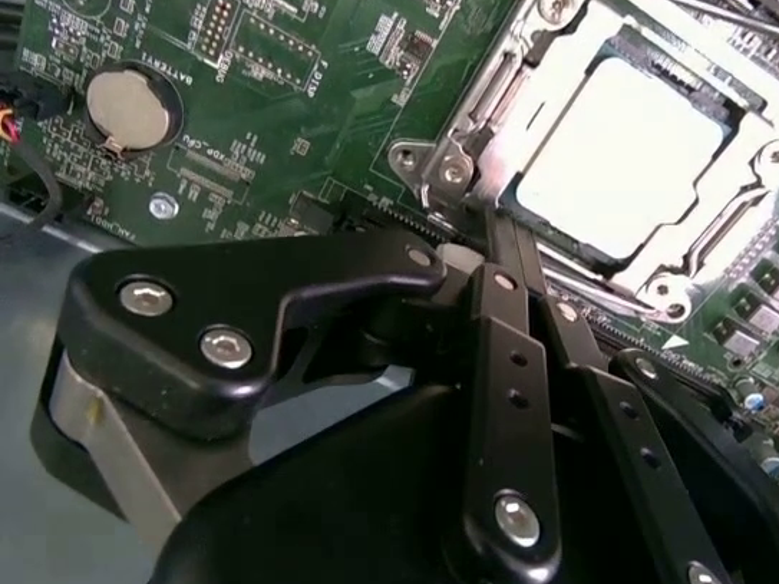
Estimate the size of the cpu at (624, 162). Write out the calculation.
Real size ≈ 4.4 cm
Opposite edges: (574, 237), (674, 90)
Apparent size = √((674 - 574)² + (237 - 90)²) = 178 px
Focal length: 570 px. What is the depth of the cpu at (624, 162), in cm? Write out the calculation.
Distance from the camera = focal length × real size / apparent size = 570 × 4.4 / 178 = 14.1 cm
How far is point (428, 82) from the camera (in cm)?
14.3
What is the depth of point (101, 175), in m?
0.15
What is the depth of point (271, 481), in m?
0.06
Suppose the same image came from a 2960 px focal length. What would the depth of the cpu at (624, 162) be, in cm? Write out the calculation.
Distance from the camera = focal length × real size / apparent size = 2960 × 4.4 / 178 = 73.2 cm
